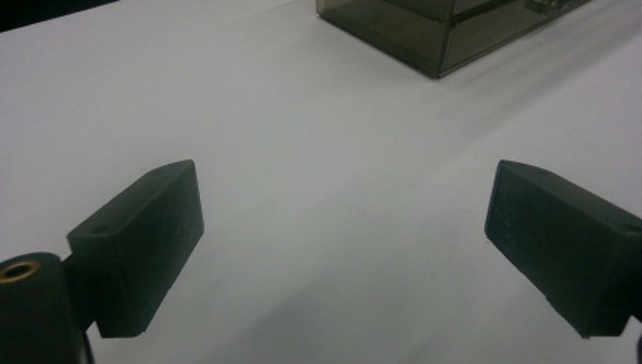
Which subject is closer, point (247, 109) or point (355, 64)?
point (247, 109)

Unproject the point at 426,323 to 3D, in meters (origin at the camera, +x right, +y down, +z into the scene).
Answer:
(0.036, 0.048, 0.111)

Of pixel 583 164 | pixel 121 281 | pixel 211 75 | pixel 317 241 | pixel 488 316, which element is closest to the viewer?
pixel 121 281

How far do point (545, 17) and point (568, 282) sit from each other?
0.805 ft

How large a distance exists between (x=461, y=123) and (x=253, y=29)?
0.189m

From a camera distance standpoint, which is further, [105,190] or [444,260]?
[105,190]

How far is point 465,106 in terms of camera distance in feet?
0.625

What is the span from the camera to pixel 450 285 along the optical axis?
0.120 metres

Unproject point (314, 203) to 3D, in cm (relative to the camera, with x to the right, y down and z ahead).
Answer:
(-0.3, 1.0, 14.8)

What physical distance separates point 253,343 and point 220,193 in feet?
0.233

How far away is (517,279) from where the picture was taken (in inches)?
4.72

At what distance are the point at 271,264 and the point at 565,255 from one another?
0.094m

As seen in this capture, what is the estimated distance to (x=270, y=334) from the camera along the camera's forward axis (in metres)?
0.111

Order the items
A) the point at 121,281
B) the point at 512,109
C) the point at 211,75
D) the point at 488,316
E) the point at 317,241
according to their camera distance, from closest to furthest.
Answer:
the point at 121,281
the point at 488,316
the point at 317,241
the point at 512,109
the point at 211,75

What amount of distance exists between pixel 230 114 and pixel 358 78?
3.36 inches

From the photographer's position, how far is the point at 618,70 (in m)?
0.209

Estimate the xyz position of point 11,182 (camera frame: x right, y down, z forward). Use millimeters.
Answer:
(-157, 0, 165)

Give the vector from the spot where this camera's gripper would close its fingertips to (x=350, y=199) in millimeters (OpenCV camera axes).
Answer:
(3, 6, 37)

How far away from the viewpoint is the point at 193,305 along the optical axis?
11.9cm

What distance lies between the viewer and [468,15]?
7.32 inches

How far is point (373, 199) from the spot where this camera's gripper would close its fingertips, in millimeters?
40

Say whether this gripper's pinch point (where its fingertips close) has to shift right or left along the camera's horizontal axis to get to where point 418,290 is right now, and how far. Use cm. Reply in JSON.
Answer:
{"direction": "right", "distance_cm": 2.5}

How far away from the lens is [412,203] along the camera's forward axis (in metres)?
0.146

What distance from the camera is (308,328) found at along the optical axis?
0.366ft

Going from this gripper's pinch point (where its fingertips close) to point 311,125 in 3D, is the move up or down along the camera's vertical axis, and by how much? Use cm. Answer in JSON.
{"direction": "up", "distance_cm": 3.4}

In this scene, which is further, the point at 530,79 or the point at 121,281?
the point at 530,79

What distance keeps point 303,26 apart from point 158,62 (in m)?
0.118
